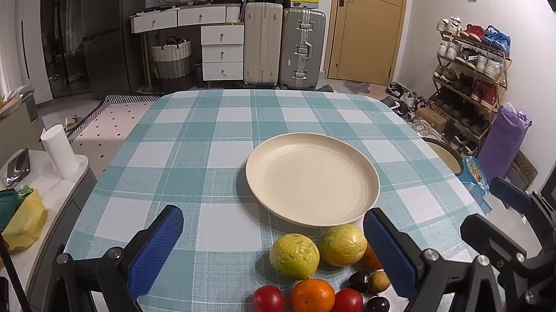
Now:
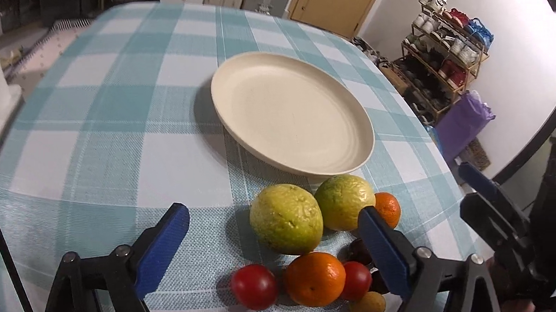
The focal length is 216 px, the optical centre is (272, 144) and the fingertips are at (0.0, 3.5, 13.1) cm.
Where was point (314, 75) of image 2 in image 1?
[331, 145]
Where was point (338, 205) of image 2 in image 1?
[332, 247]
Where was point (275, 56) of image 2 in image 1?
[299, 135]
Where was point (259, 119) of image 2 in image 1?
[283, 189]
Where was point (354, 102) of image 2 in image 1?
[365, 161]
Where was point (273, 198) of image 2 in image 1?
[281, 242]
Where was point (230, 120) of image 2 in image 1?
[261, 192]
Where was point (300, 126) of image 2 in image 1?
[318, 190]
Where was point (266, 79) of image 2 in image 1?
[291, 155]
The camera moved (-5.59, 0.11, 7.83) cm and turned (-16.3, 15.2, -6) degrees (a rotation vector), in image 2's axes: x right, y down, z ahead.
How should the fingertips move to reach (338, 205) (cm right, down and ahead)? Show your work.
Same point in image 1: (332, 247)
Lens distortion: significant, but it mostly cancels in the depth
With the camera's turn undone = (332, 247) rotated by (16.3, -15.2, 6) degrees = (264, 179)
Disparity in x = 264 − 338 = -74 px
Pixels from centre = 264 − 272 = -8 px
Depth = (focal length × move right − pixels from centre × move ahead) ÷ disparity = (216 × (-5.59) − (-8) × 7.83) ÷ (-74) = (-1207.44 − (-62.64)) ÷ (-74) = -1144.8 ÷ (-74) = 15.5 cm
Right of the camera ≈ 5.0 cm
Down from the camera ≈ 4.7 cm
From the fingertips = (right, down, depth) − fingertips = (5.0, 4.7, 15.5) − (0.0, 3.5, 13.1) = (5.0, 1.2, 2.4) cm
Would the fingertips close on that exact spot? no
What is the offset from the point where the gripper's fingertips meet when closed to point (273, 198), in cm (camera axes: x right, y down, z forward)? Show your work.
Same point in image 1: (281, 242)
Lens distortion: small
With the camera's turn undone = (281, 242) rotated by (16.3, -15.2, 6) degrees = (217, 174)
Disparity in x = 217 − 273 = -56 px
Pixels from centre = 217 − 272 = -55 px
Depth = (focal length × move right − pixels from centre × move ahead) ÷ disparity = (216 × (-5.59) − (-55) × 7.83) ÷ (-56) = (-1207.44 − (-430.65)) ÷ (-56) = -776.79 ÷ (-56) = 13.9 cm
Right of the camera = (x − centre x) × depth ÷ focal length = (273 − 272) × 13.9 ÷ 216 = 0.1 cm
Down from the camera = (y − centre y) × depth ÷ focal length = (198 − 144) × 13.9 ÷ 216 = 3.5 cm
From the fingertips = (right, down, depth) − fingertips = (0.1, 3.5, 13.9) − (0.0, 3.5, 13.1) = (0.1, 0.0, 0.8) cm
Would the fingertips close on that exact spot? maybe
